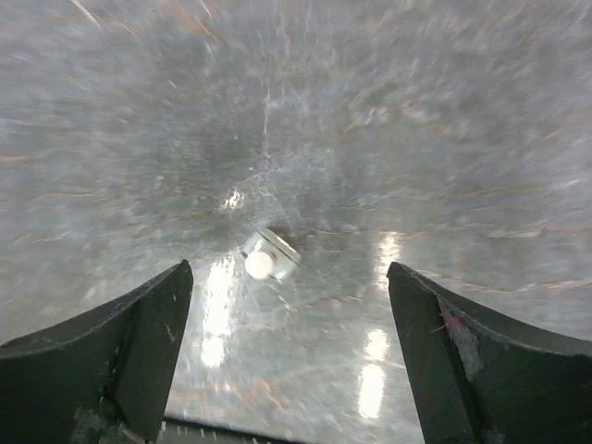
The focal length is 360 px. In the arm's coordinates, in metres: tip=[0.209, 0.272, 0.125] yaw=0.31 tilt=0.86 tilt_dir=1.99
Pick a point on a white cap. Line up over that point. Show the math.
White cap: at (260, 263)
Spot straight below the gripper: (309, 250)
Error right in the picture ≈ -0.023 m
Error up in the picture ≈ -0.002 m
Picture right, in the arm's axes = (cos(yaw), sin(yaw)) = (cos(0.31), sin(0.31)) = (0.952, 0.305)
Picture up, in the arm's axes = (-sin(yaw), cos(yaw)) = (-0.305, 0.952)
Move = error right × picture right + error up × picture up = -0.023 × (0.952, 0.305) + (-0.002) × (-0.305, 0.952) = (-0.021, -0.009) m
New position = tip + move = (0.209, 0.272) + (-0.021, -0.009) = (0.188, 0.263) m
Distance to move = √((-0.021)² + (-0.009)²) = 0.023 m
Lined up before moving (within 0.02 m)? 0.023 ≥ 0.02, so no
